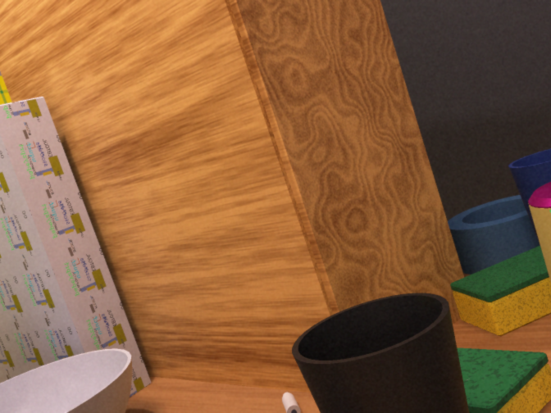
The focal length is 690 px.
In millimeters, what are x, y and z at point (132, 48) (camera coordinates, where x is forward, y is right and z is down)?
(553, -113, -125)

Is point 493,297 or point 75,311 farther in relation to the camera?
point 75,311

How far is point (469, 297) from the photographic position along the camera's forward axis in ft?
1.77

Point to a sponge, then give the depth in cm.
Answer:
(507, 293), 51.1 cm

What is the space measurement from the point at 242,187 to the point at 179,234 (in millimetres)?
105

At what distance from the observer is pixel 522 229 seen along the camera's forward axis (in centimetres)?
64.4

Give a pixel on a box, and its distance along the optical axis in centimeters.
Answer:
[26,246], 64.5 centimeters

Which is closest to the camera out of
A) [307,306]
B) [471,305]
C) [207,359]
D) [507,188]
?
[307,306]

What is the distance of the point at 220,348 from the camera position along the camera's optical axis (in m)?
0.60

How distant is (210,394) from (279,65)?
295 millimetres

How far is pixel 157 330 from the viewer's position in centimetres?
67.2

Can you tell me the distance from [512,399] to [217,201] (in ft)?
0.86

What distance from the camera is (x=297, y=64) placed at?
48.9 centimetres

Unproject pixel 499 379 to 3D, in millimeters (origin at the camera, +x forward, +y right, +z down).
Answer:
(389, 128, 99)

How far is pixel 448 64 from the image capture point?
92.1 cm

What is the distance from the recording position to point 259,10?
1.548ft

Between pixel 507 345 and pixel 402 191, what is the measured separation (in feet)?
0.47

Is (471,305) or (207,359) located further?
(207,359)

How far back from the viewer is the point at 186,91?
0.52 meters
